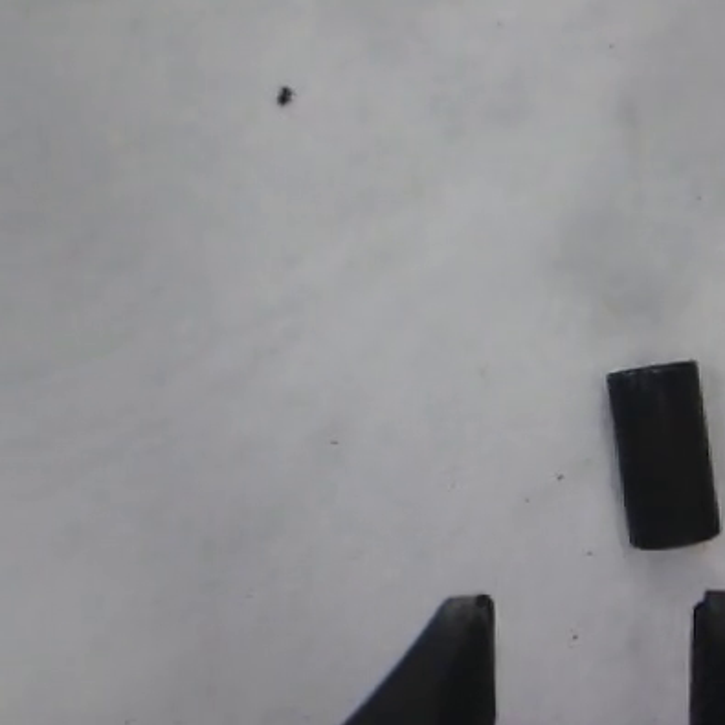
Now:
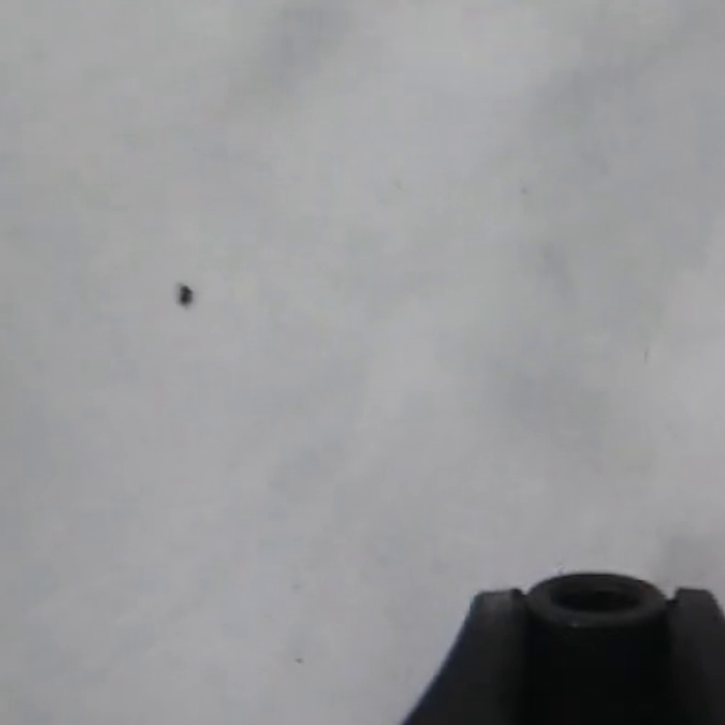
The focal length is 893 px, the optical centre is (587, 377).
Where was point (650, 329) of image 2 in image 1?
[706, 182]
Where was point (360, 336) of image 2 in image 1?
[450, 167]
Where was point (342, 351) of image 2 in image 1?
[431, 179]
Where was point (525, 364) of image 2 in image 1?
[594, 204]
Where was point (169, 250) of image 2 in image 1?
[286, 72]
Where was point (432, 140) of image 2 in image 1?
out of view
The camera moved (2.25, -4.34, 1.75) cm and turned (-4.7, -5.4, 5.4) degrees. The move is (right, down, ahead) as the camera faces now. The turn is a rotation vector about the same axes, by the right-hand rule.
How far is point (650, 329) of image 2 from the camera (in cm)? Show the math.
Same point in image 1: (706, 182)
Lens distortion: small
Corrected for the turn = (706, 182) rotated by (4.7, 5.4, -5.4) degrees = (773, 85)
Shift in y = 85 − 329 = -244 px
Pixels from centre = 85 − 377 = -292 px
Depth = (focal length × move down − pixels from centre × move ahead) / shift = (893 × (-4.34) − (-292) × 1.75) / (-244) = (-3875.62 − (-511)) / (-244) = -3364.62 / (-244) = 13.8 cm
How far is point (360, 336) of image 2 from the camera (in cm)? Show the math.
Same point in image 1: (450, 167)
Lens distortion: small
Corrected for the turn = (450, 167) rotated by (4.7, 5.4, -5.4) degrees = (510, 101)
Shift in y = 101 − 336 = -235 px
Pixels from centre = 101 − 377 = -276 px
Depth = (focal length × move down − pixels from centre × move ahead) / shift = (893 × (-4.34) − (-276) × 1.75) / (-235) = (-3875.62 − (-483)) / (-235) = -3392.62 / (-235) = 14.4 cm
